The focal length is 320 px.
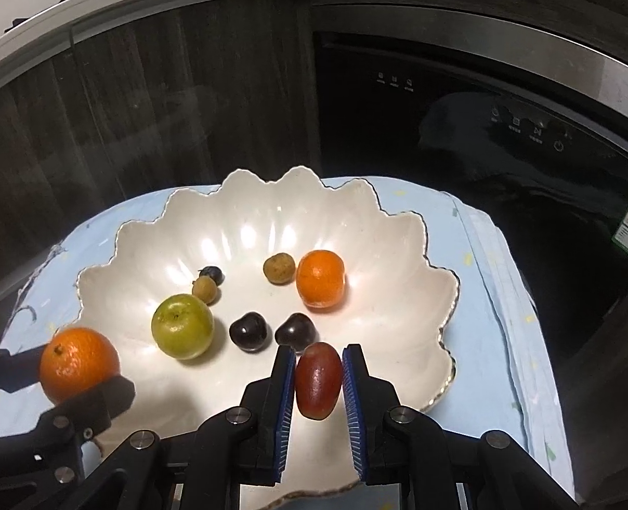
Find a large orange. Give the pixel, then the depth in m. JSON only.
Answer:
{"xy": [78, 371], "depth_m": 0.109}

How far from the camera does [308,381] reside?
109 millimetres

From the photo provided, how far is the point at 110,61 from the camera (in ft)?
1.164

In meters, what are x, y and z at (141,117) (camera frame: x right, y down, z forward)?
(-0.286, -0.232, 0.445)

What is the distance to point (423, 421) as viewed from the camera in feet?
0.231

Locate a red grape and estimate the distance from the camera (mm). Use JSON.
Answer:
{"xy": [317, 381], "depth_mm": 108}

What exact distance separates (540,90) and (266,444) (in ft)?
1.202

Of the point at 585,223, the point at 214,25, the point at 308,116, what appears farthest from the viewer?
the point at 308,116

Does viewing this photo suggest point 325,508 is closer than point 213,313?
Yes

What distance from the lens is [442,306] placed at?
0.178 m

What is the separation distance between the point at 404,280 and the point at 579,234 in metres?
0.237

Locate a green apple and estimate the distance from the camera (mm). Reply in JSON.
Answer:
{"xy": [182, 326], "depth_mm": 201}

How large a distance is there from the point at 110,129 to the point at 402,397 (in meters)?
0.544

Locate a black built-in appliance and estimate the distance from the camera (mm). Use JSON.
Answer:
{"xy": [496, 133], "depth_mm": 310}

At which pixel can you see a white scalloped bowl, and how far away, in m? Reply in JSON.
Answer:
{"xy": [397, 248], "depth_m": 0.231}

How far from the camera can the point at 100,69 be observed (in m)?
0.351

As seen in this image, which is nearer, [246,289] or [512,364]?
[512,364]

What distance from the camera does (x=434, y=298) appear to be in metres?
0.188

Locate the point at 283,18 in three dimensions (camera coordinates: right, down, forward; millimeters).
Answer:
(-57, -436, 472)

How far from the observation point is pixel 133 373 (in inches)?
8.26

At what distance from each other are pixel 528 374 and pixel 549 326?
22.7 centimetres

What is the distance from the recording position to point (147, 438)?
6.3 cm
